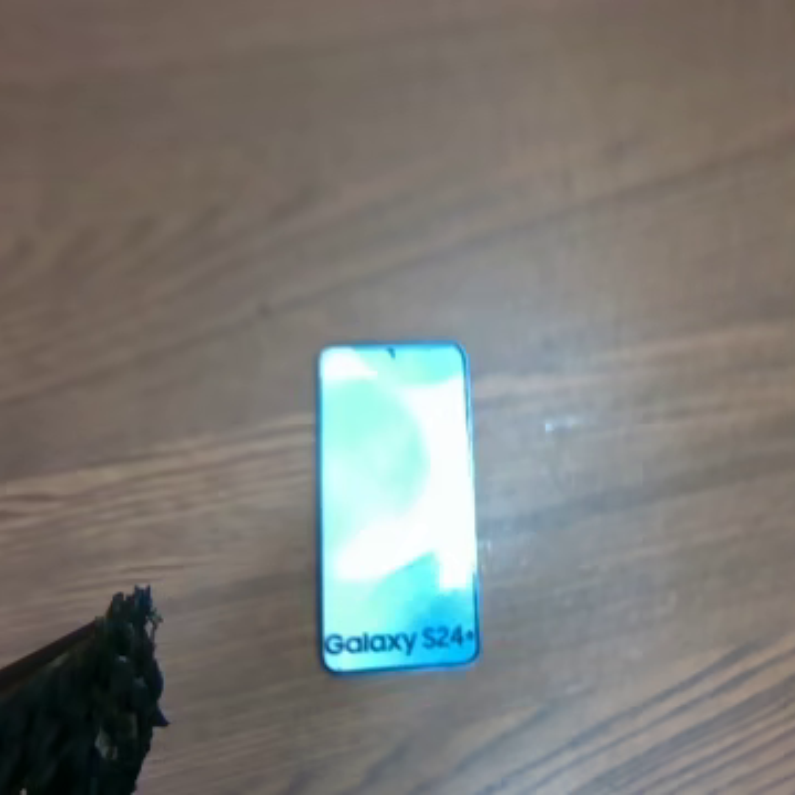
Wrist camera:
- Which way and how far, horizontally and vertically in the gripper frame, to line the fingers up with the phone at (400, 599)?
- Left 1.9 inches, then down 6.5 inches
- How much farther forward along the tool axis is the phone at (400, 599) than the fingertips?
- 7.7 inches
